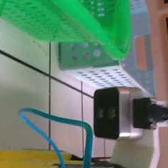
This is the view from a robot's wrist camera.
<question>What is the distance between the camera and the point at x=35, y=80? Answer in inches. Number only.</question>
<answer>11.9</answer>
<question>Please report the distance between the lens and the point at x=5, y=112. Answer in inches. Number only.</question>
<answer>9.8</answer>
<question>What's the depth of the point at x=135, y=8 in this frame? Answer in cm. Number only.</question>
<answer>60.4</answer>
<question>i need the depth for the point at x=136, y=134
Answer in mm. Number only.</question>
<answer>209</answer>
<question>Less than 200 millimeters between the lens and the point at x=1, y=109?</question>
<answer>no</answer>
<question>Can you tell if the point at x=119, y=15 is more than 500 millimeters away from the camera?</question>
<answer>no</answer>
